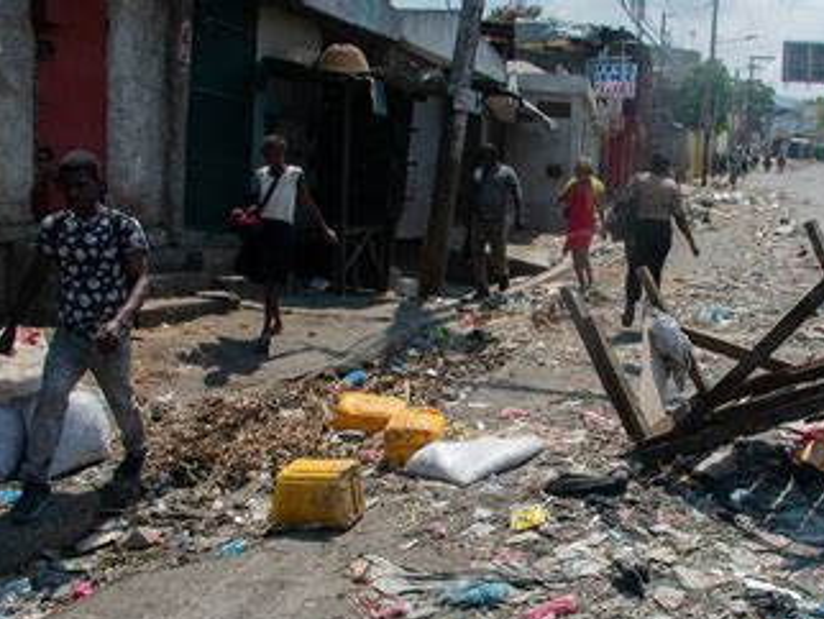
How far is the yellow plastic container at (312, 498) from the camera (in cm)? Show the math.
Edges: (272, 495), (364, 496)
True size ≈ 38.1 cm
Size in the image = √((364 - 272)² + (496 - 495)²) = 92 px
Focal length ≈ 1100 px
Depth = focal length · true size / size in the image = 1100 · 38.1 / 92 = 455.5 cm
